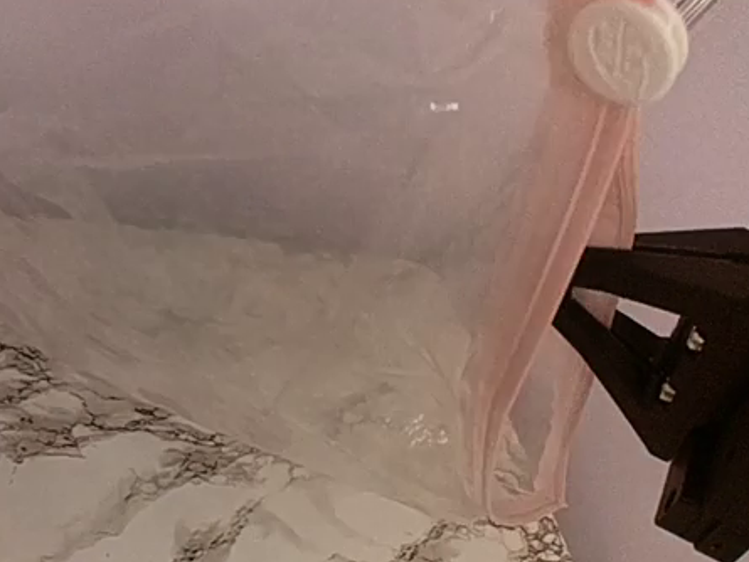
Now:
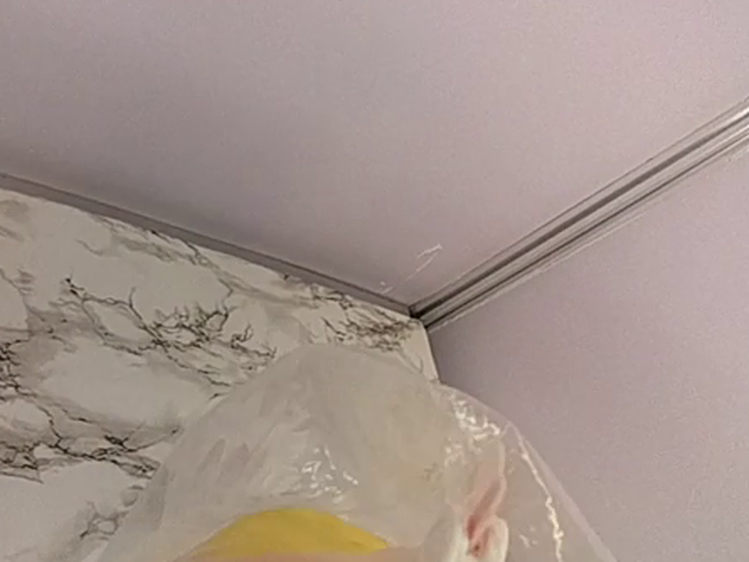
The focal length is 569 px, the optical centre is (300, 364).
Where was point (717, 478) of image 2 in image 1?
hidden
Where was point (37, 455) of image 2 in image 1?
[76, 434]
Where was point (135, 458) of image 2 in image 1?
[167, 424]
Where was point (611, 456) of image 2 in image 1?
hidden
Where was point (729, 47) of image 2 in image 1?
out of view
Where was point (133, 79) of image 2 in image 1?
[100, 95]
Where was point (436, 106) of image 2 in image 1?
[380, 55]
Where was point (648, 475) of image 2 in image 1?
hidden
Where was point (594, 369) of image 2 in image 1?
hidden
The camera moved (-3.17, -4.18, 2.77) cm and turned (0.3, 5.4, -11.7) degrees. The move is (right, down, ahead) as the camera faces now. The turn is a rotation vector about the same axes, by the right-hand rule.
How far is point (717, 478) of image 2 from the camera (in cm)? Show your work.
Match in image 1: hidden, so can't triangulate
Depth by eye: about 46.2 cm
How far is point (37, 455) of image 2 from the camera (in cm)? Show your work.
Match in image 1: (76, 434)
Lens distortion: too large to triangulate
Depth by eye: about 32.1 cm
